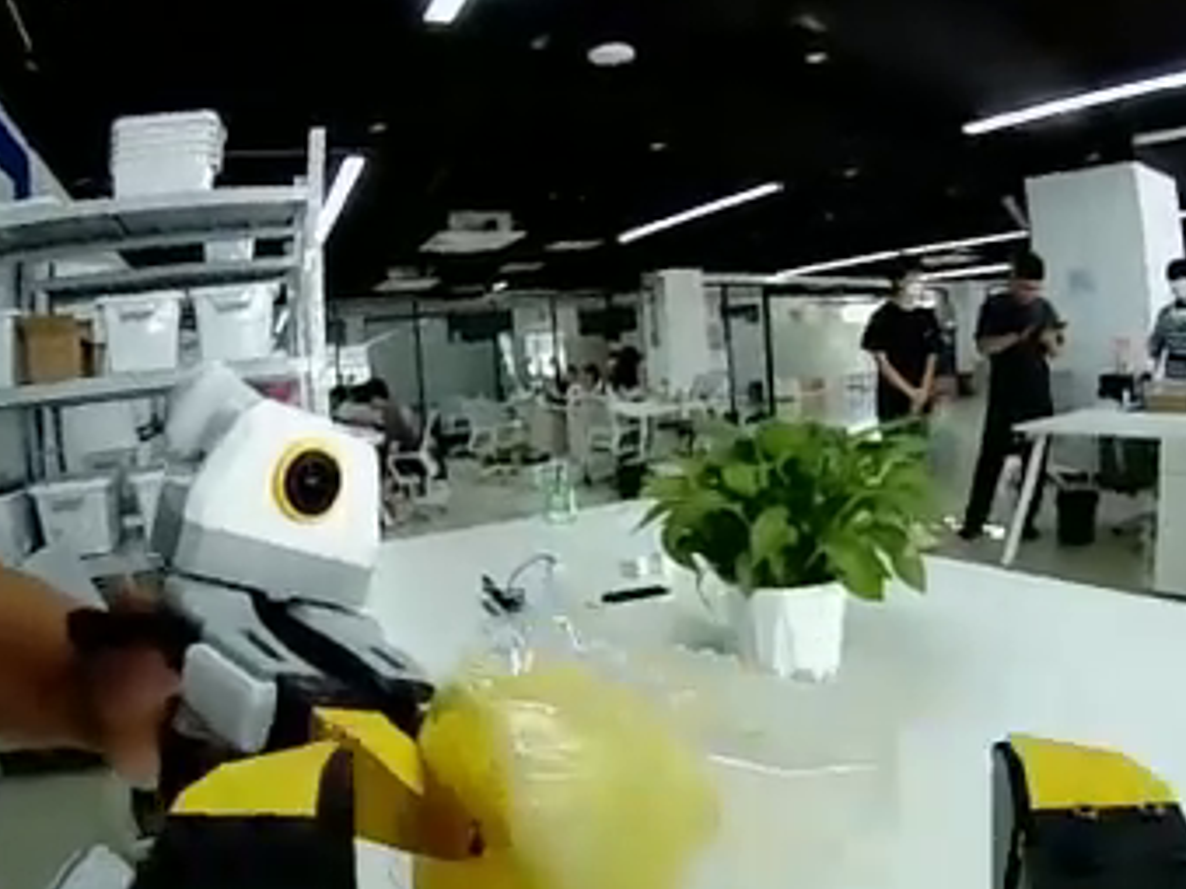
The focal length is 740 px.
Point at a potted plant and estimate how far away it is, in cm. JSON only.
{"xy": [802, 512], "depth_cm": 82.8}
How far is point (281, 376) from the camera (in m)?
2.022
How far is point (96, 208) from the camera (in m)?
1.721
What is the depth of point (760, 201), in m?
5.658
